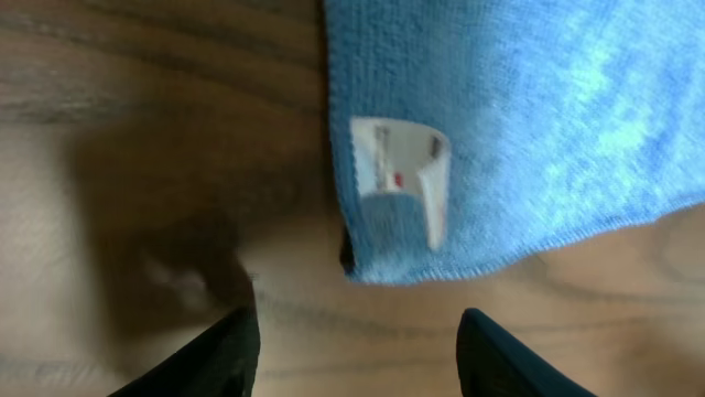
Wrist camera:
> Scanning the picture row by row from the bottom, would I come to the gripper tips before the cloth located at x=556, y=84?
Yes.
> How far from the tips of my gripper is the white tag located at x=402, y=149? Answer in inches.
1.9 inches.
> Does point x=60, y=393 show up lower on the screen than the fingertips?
Yes.
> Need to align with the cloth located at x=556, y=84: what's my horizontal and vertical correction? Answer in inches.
2.4 inches to the right, 2.2 inches up.
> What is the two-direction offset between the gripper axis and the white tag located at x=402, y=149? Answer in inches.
0.5 inches to the right, 1.7 inches up.
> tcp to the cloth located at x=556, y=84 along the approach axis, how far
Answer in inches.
1.6 inches.
